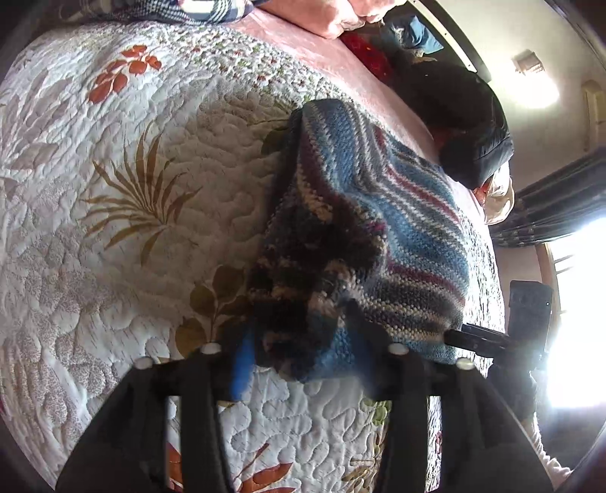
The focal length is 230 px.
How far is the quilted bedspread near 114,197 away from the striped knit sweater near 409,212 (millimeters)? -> 237
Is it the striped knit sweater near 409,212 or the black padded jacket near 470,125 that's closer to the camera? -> striped knit sweater
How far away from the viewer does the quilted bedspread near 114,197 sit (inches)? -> 4.5
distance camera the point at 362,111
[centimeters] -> 35.1
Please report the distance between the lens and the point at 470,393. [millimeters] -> 49
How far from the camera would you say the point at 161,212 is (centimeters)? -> 13.5
